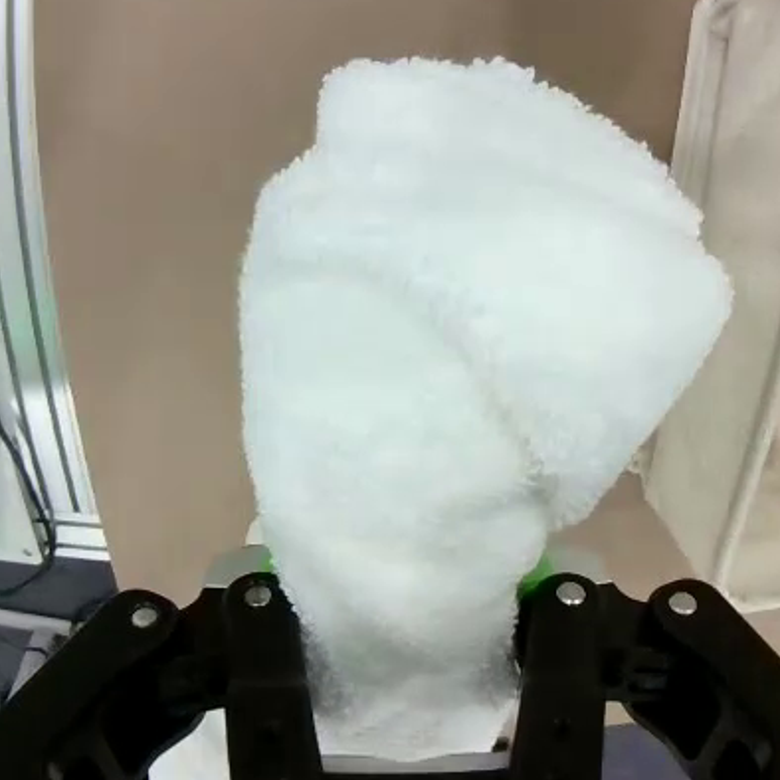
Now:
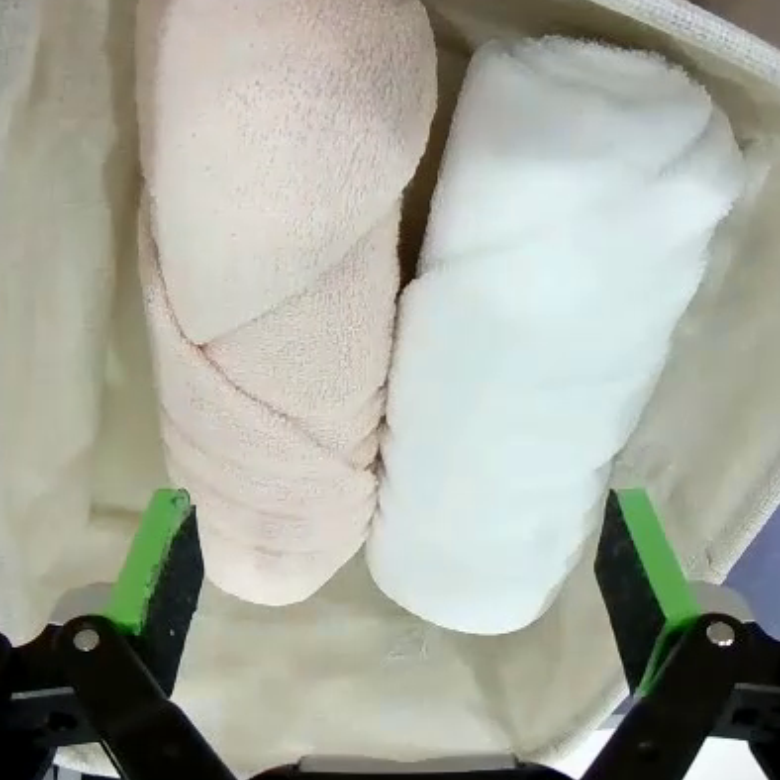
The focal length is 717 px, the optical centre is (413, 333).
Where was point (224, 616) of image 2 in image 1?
[772, 492]
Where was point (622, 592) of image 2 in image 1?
on the gripper
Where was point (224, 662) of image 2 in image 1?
out of view
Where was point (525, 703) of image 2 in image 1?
out of view
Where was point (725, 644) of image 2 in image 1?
on the gripper
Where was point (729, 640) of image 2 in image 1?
on the gripper
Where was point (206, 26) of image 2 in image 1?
out of view
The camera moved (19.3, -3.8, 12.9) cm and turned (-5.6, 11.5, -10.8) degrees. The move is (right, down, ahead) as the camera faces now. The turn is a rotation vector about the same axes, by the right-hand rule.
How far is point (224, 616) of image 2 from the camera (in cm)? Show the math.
Match in image 1: (772, 492)
Lens distortion: too large to triangulate
Estimated depth ≈ 28.5 cm
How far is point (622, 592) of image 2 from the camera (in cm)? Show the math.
Match in image 1: it moves with the camera, so can't triangulate
Estimated depth ≈ 12.5 cm
